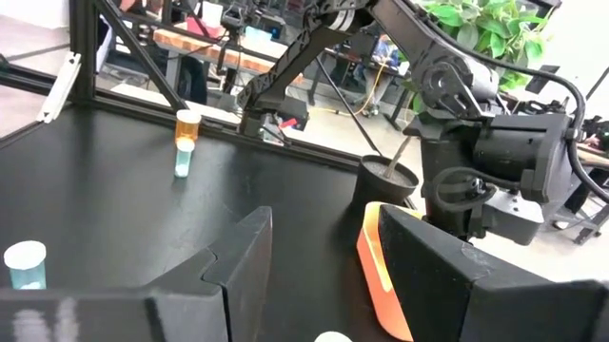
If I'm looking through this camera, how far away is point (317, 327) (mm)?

~359 millimeters.

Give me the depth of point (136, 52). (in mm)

~624 millimeters.

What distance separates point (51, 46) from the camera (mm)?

~3097 millimeters.

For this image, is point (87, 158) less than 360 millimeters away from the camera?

No.

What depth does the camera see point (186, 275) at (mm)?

~62 millimeters.

